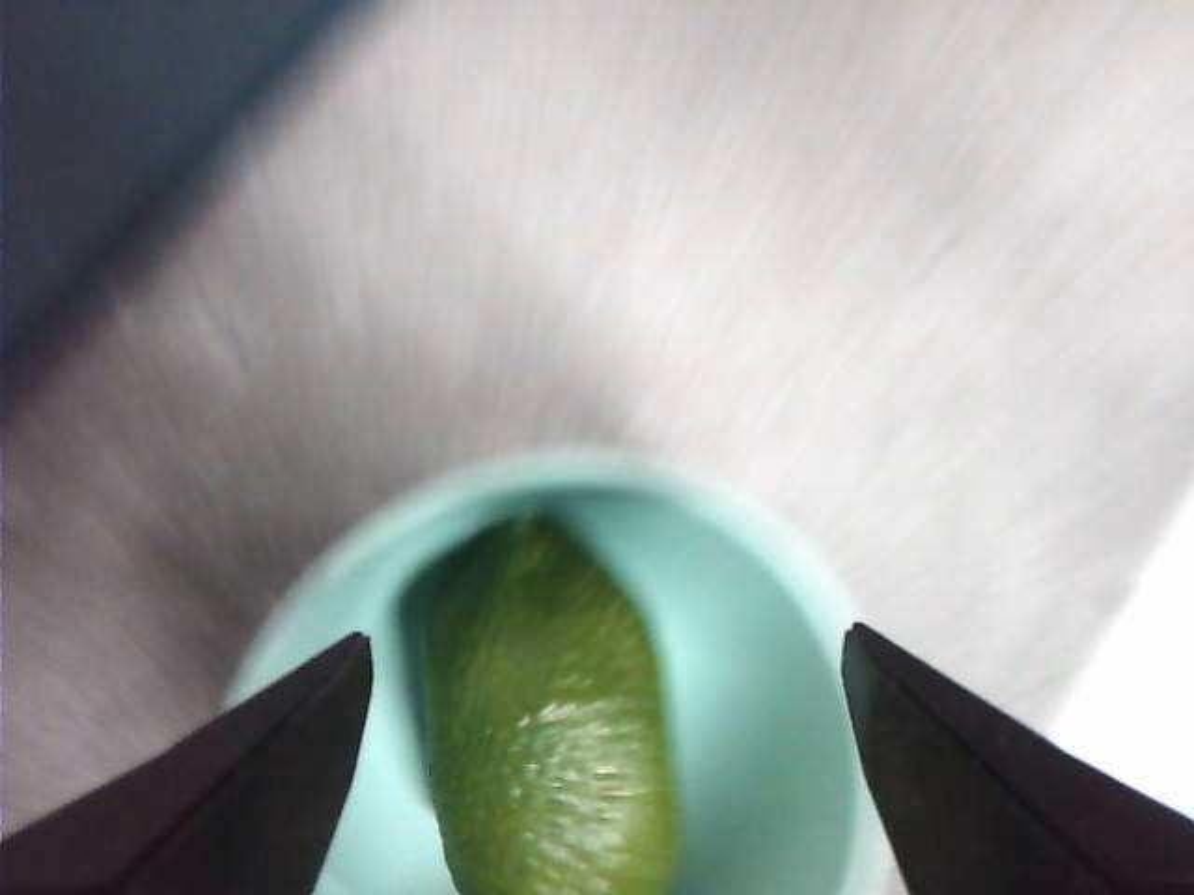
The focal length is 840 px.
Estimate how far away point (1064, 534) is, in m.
0.243
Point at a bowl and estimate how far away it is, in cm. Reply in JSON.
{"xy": [747, 618], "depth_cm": 18.1}
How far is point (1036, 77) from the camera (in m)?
0.248
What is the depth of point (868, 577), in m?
0.228
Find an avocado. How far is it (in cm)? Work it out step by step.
Position in the image: (551, 748)
Edge pixels: (427, 717), (662, 703)
Size in the image = sqrt((662 - 427)^2 + (717 - 703)^2) = 235 px
Physical size ≈ 4.6 cm
Distance from the camera = focal length * physical size / size in the image = 840 * 4.6 / 235 = 16.4 cm
